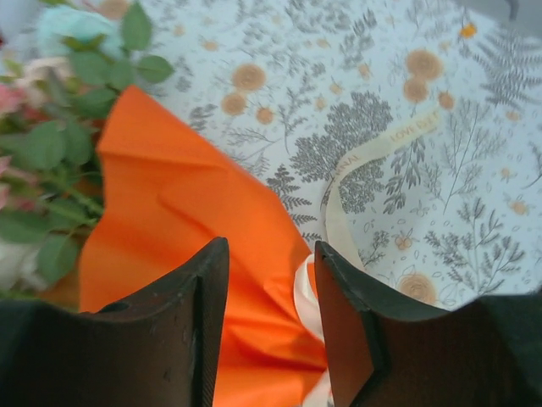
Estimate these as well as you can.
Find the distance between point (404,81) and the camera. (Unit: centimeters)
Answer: The range from the camera to point (404,81) is 40.5 cm.
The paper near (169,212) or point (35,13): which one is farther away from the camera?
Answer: Of the paper near (169,212) and point (35,13), the one with the larger depth is point (35,13).
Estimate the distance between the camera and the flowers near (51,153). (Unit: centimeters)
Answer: The photo places the flowers near (51,153) at a depth of 27.1 cm.
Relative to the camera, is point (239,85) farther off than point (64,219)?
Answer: Yes.
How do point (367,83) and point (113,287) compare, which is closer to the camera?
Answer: Of point (367,83) and point (113,287), the lower depth value goes to point (113,287).
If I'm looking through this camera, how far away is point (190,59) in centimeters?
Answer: Point (190,59) appears at a camera distance of 40.3 cm.
